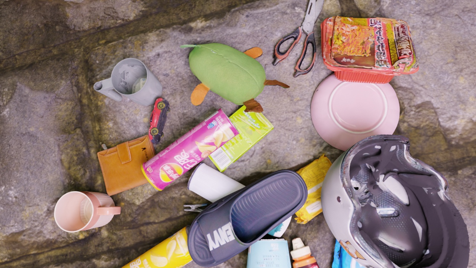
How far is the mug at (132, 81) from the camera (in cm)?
78.0
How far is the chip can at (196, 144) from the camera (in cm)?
72.8
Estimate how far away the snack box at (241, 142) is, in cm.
77.1
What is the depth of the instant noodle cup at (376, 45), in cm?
72.5
